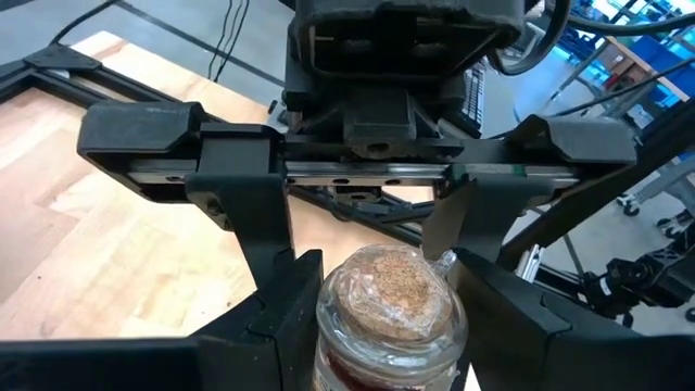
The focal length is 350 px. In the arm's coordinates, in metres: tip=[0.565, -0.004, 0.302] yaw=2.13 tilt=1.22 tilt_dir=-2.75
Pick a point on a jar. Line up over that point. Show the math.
Jar: at (389, 308)
Spot straight below the gripper: below the image
Offset right in the image ≈ -0.006 m
Offset up in the image ≈ -0.025 m (measured parallel to the ground, though from here the point appears above the landing spot)
Image right, in the arm's axes = (cos(yaw), sin(yaw)) = (cos(2.13), sin(2.13)) = (-0.531, 0.848)
Image up, in the arm's axes = (-sin(yaw), cos(yaw)) = (-0.848, -0.531)
Move = offset right · image right + offset up · image up = -0.006 · (-0.531, 0.848) + (-0.025) · (-0.848, -0.531) = (0.024, 0.008) m
New position = tip + move = (0.565, -0.004) + (0.024, 0.008) = (0.589, 0.004) m
Length of the move = √(0.024² + 0.008²) = 0.025 m
Lined up already (within 0.02 m)? 0.025 ≥ 0.02, so no
